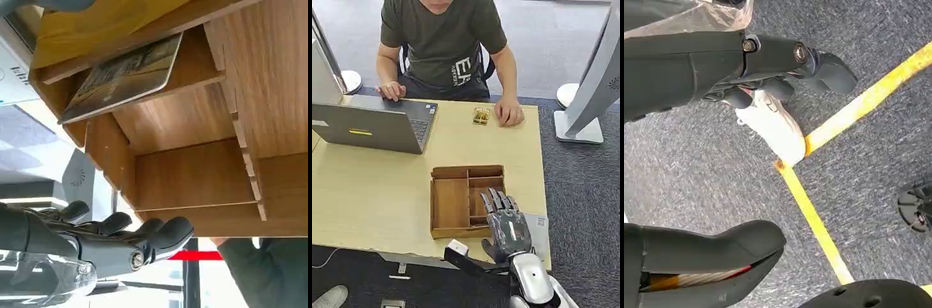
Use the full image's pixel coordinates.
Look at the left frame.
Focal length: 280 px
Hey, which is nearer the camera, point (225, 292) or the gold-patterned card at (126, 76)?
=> The closer one is the gold-patterned card at (126, 76).
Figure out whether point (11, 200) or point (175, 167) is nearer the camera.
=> Pretty sure it's point (175, 167).
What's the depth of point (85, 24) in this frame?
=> Close to 14.6cm.
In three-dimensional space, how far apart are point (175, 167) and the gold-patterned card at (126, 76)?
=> About 12.6cm, straight-line.
